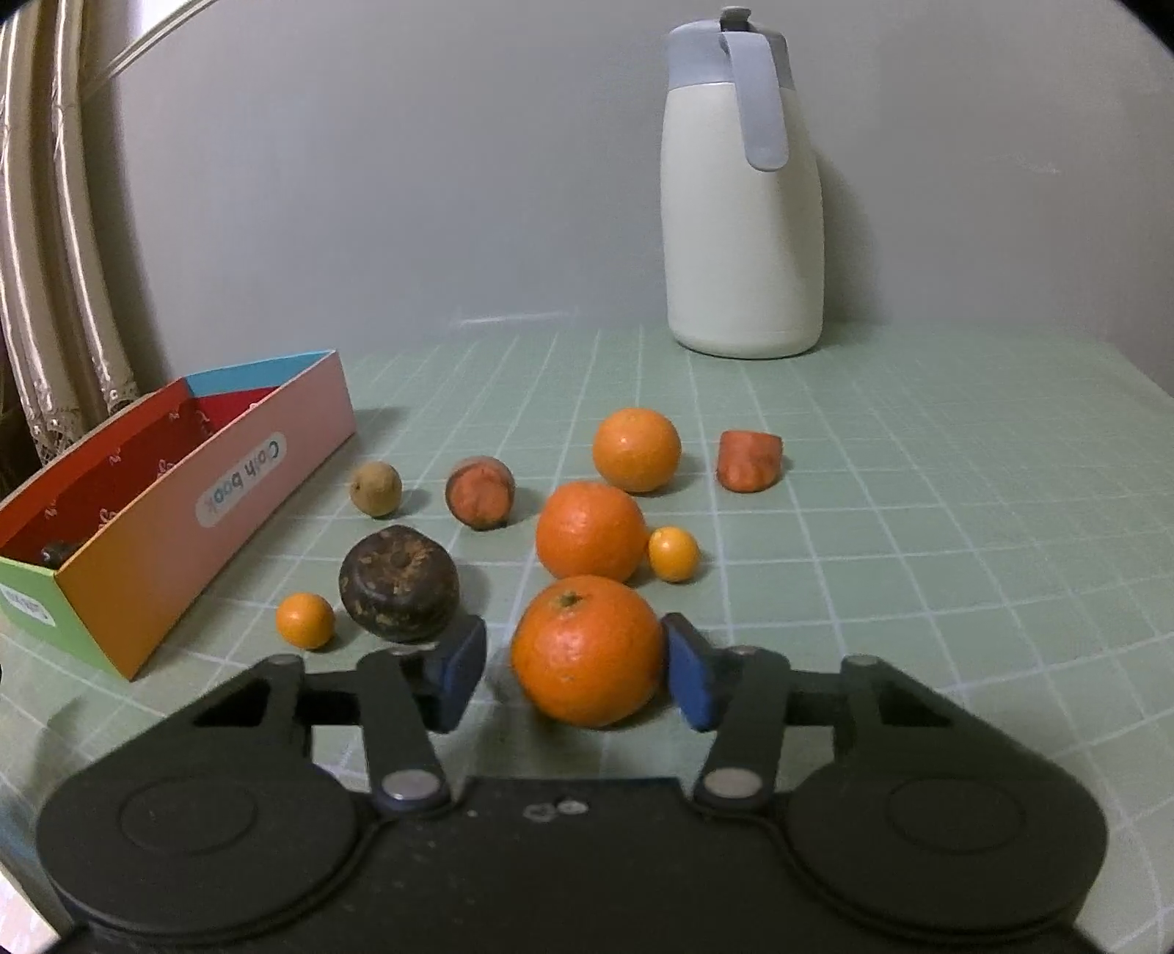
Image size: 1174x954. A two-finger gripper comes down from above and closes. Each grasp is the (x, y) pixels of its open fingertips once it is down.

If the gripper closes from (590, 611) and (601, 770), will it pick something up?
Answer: Yes

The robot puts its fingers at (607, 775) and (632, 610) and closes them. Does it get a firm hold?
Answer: Yes

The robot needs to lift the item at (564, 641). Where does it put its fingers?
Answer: [[445, 706], [728, 640]]

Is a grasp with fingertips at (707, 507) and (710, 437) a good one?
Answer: No

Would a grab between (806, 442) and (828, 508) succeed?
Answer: No

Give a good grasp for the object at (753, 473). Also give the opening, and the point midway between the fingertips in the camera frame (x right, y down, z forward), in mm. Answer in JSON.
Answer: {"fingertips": [[707, 449], [787, 489]], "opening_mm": 51, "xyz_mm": [79, -14, 244]}

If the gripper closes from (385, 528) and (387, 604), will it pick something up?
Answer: No

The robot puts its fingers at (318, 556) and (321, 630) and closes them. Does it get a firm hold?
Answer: No

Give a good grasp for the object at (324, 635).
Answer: [[305, 689], [317, 591]]

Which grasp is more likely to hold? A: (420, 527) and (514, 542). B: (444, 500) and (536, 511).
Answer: B

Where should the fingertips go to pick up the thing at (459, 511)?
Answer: [[429, 545], [531, 478]]

